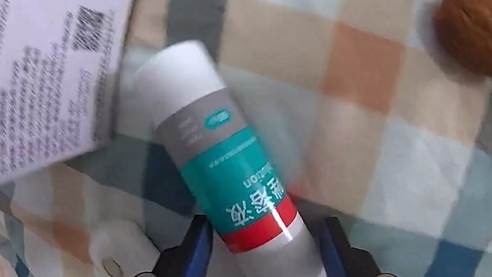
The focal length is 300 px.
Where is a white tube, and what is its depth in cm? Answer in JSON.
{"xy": [196, 117], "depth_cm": 10.7}
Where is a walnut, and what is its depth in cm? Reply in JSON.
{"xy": [479, 30], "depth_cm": 8.4}
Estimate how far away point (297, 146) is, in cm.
13.1
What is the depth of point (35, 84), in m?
0.09
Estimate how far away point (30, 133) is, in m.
0.09
